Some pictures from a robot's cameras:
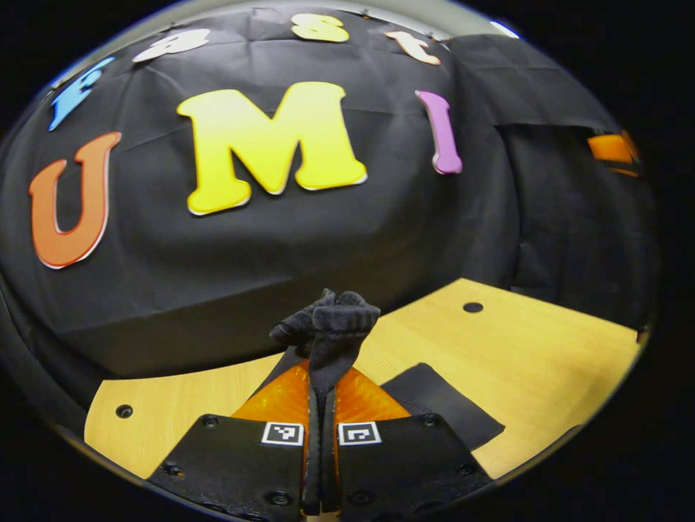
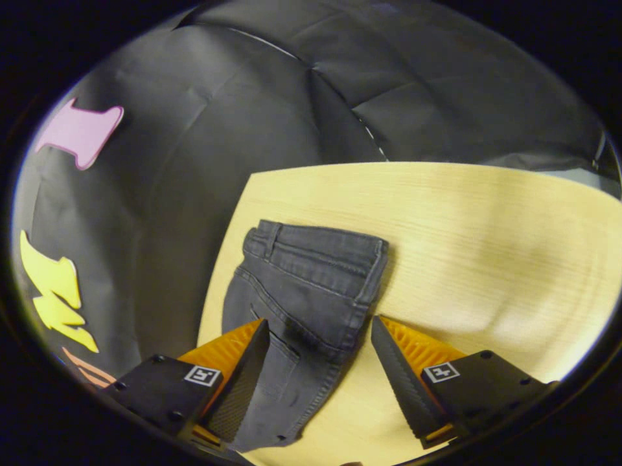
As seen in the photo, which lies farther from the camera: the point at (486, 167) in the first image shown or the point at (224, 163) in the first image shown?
the point at (486, 167) in the first image shown
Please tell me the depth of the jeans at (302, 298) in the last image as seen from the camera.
17.6 cm
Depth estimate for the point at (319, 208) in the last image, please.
23.9 cm
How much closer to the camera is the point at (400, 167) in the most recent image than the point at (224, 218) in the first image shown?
19.9 cm
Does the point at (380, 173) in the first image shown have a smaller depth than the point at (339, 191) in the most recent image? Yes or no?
no
